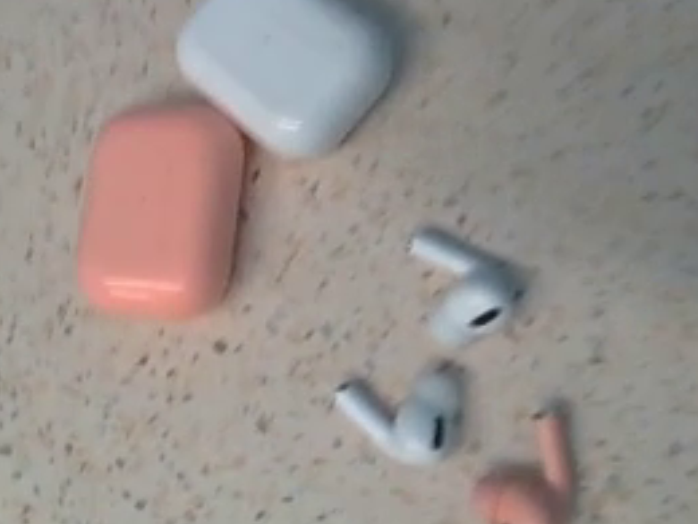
Is the salmon-pink case seen at 162,208's width under 100 mm?
yes
How far is the salmon-pink case seen at 162,208 away from the white charging case seen at 283,52? In mm, please. Just the number.
53
Depth estimate for the white charging case seen at 283,52, please. In mm, please. Just the number.
282
